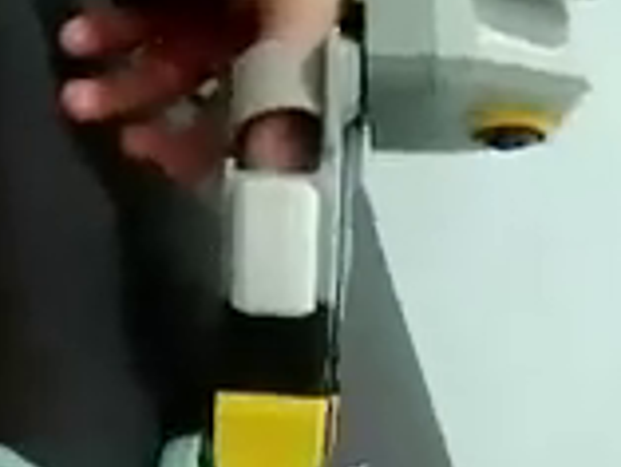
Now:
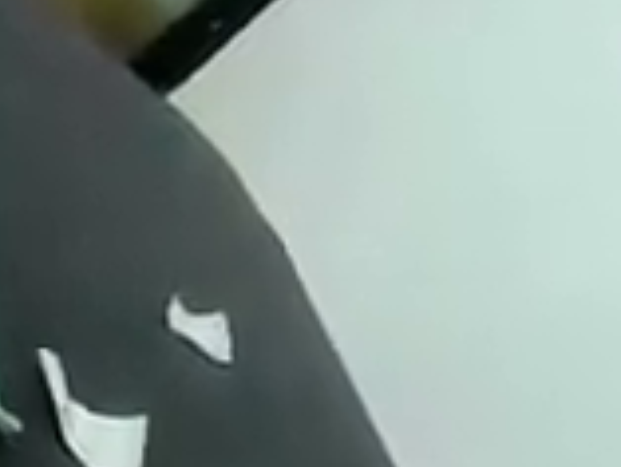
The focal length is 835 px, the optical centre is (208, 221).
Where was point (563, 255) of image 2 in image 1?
out of view
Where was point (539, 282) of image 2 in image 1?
[605, 291]
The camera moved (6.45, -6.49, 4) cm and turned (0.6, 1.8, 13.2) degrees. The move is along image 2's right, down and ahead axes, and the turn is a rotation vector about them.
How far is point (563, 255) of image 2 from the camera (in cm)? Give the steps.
Same point in image 1: out of view, so can't triangulate
Depth by eye ≈ 68.2 cm
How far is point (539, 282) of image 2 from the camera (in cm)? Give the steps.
Same point in image 1: (605, 291)
Lens distortion: too large to triangulate
Depth by eye ≈ 68.5 cm
